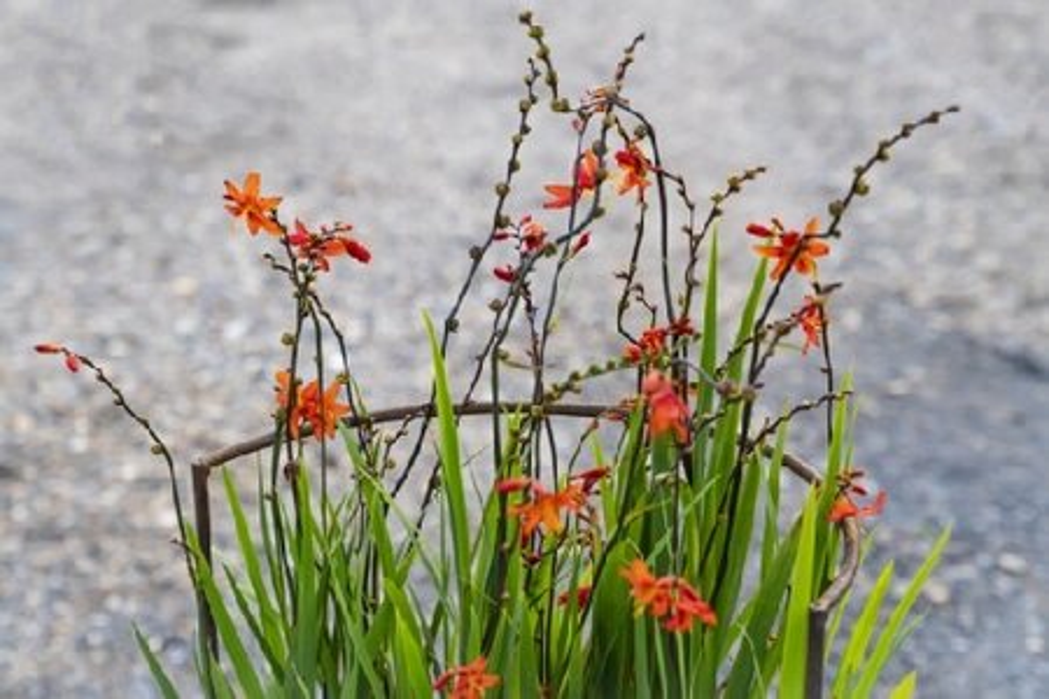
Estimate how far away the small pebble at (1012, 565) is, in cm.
324.7
